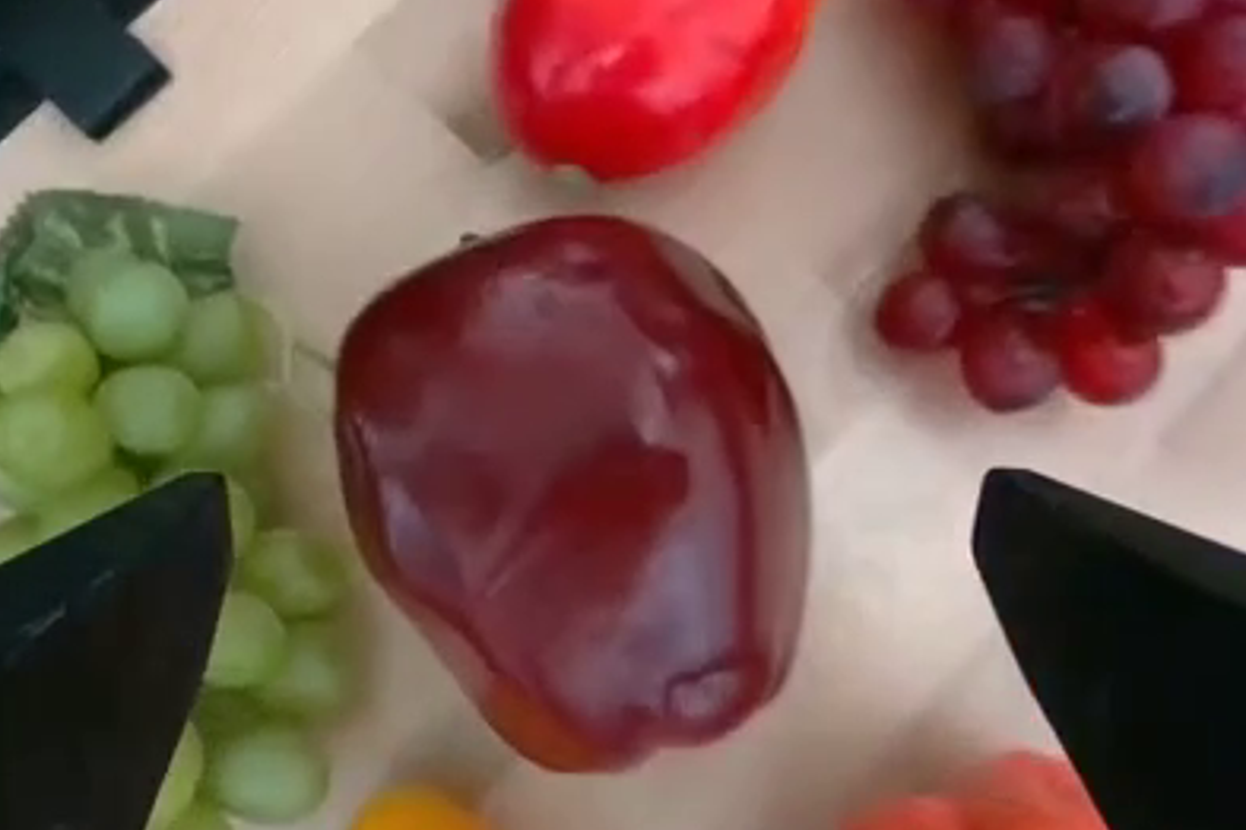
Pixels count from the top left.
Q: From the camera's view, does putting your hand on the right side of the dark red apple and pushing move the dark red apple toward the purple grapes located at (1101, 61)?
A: no
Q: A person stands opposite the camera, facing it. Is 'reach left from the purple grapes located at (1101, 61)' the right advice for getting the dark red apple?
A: no
